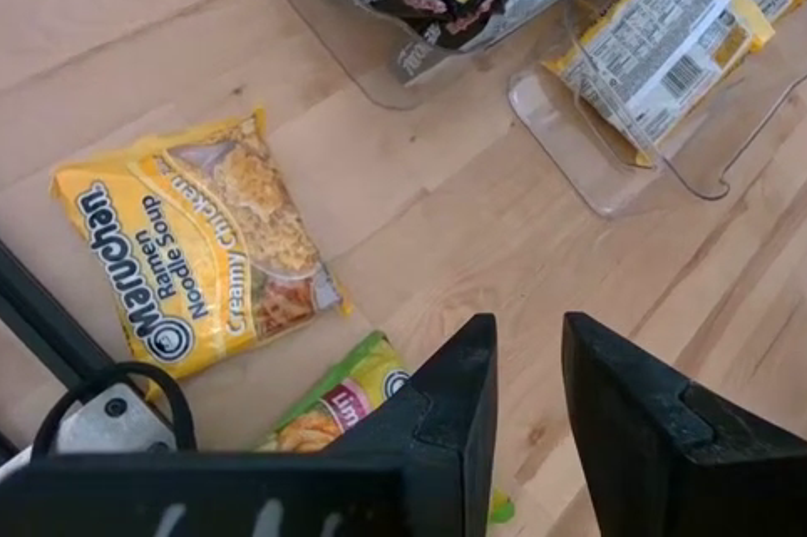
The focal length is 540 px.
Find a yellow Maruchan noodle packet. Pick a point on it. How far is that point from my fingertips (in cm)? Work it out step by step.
Where the fingertips would meet: at (535, 336), depth ≈ 11.0 cm
Yellow Maruchan noodle packet: at (181, 211), depth ≈ 28.5 cm
Forward = object depth − fingertip depth = 28.5 − 11.0 = 17.5 cm
Right of the fingertips ≈ -17.1 cm
Down from the fingertips ≈ -3.5 cm
Straight-line distance = √(forward² + right² + down²) = √(17.5² + (-17.1)² + (-3.5)²) = 24.7 cm
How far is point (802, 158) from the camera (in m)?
0.575
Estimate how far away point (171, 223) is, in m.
0.283
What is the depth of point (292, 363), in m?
0.325
